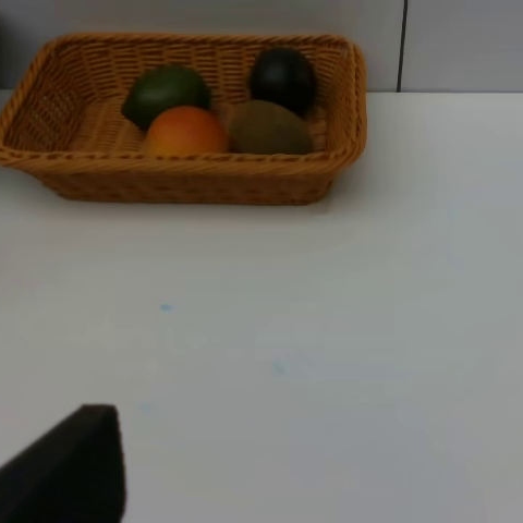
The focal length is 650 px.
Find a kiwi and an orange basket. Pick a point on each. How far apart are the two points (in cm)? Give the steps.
Kiwi: pixel (265, 128), depth: about 52.4 cm
Orange basket: pixel (61, 130), depth: about 59.5 cm
Offset in the image plane: about 18.9 cm
Depth offset = 59.5 - 52.4 = 7.1 cm
Distance = sqrt(offset in the image plane^2 + depth offset^2) = sqrt(18.9^2 + 7.1^2) = 20.2 cm
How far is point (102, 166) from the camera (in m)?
0.491
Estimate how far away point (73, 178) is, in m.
0.516
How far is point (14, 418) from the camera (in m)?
0.419
